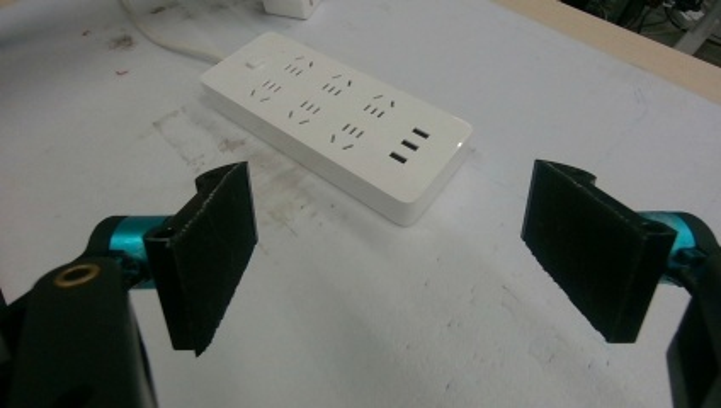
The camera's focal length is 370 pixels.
closest between the spot at pixel [252, 362] and the spot at pixel [72, 249] = spot at pixel [252, 362]
viewer distance to the power strip near [340, 119] (cm) = 27.2
the spot at pixel [465, 204] depth (from camera) (cm) = 26.1
camera distance difference the spot at pixel [250, 28] vs the spot at pixel [485, 204] (cm) = 13.8
the spot at pixel [541, 274] depth estimate (cm) = 23.0
camera depth of the spot at pixel [289, 320] (cm) = 22.0
distance from the spot at pixel [250, 28] to the power strip near [340, 119] (cm) = 20.8
